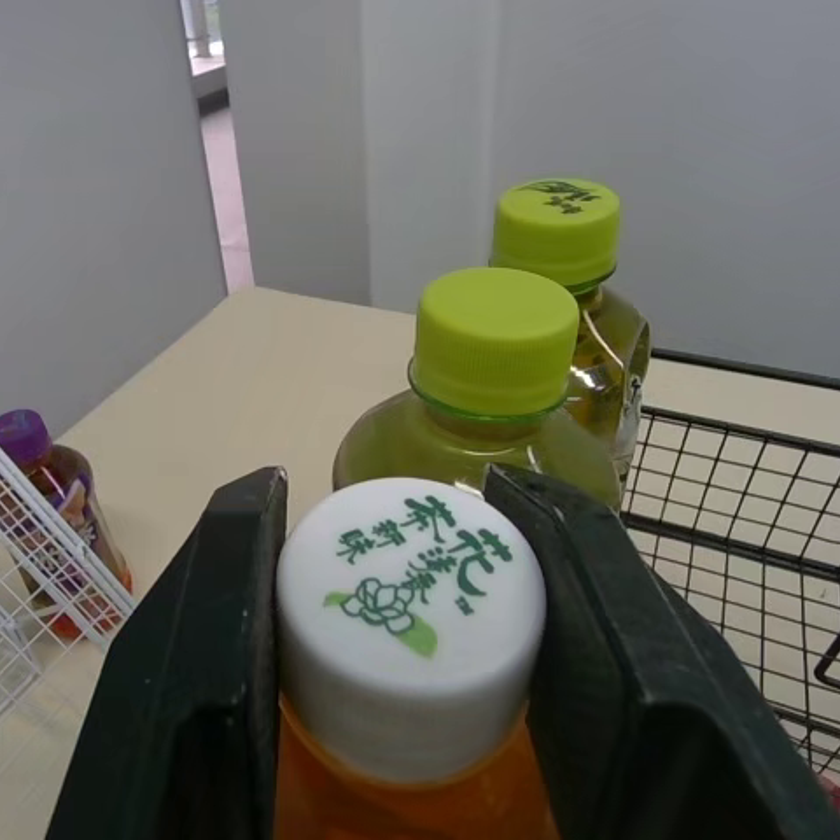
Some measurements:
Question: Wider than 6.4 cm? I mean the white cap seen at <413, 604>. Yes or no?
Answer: No.

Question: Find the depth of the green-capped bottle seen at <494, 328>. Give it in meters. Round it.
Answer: The depth is 0.11 m.

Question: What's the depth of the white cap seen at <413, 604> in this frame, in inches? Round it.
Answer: I'd estimate 3 in.

